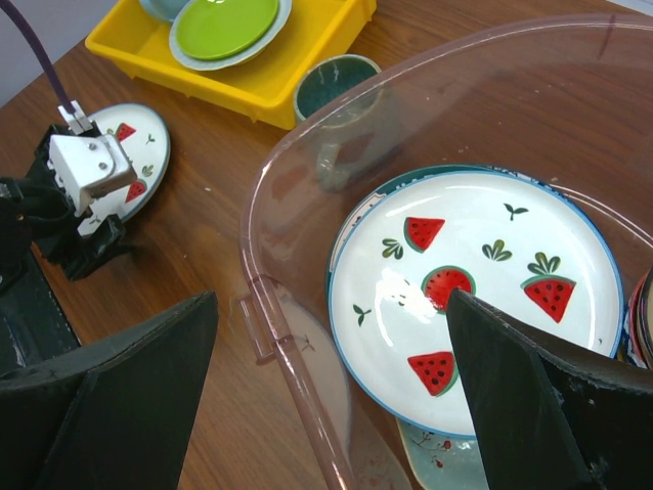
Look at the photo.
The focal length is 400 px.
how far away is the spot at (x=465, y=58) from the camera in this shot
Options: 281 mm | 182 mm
281 mm
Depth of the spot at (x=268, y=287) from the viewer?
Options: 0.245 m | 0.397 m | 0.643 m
0.245 m
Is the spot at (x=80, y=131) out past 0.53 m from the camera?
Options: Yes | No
No
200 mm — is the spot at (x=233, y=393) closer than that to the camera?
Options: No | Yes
No
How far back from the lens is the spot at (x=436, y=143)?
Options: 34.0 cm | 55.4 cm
34.0 cm
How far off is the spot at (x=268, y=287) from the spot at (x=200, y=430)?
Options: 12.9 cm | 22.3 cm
22.3 cm
